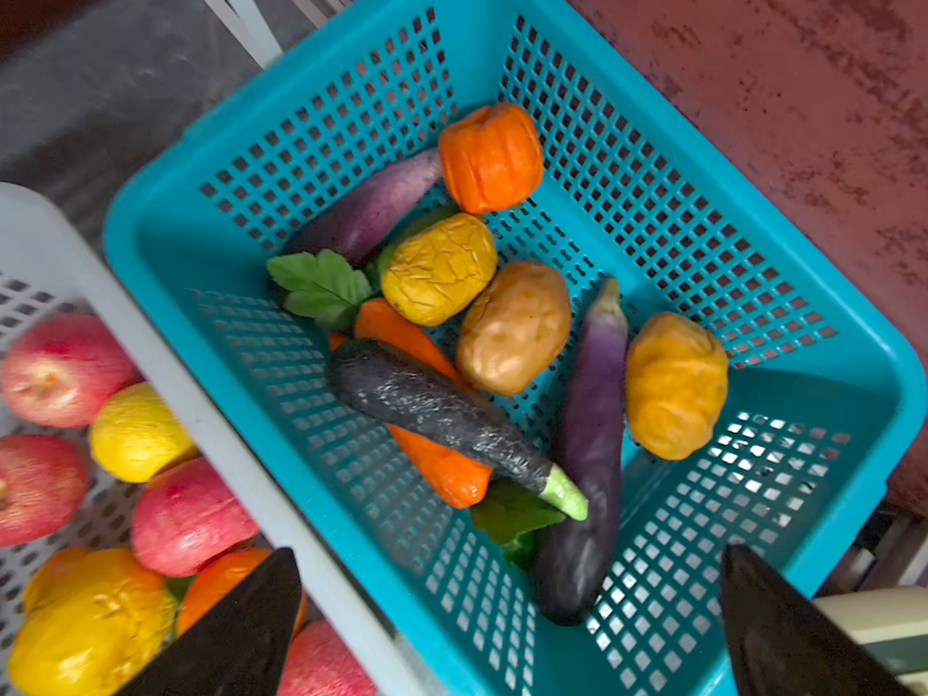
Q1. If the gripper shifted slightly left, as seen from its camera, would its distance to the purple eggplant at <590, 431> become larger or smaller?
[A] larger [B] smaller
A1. [A]

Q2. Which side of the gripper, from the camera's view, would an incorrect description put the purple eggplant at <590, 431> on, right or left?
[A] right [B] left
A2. [B]

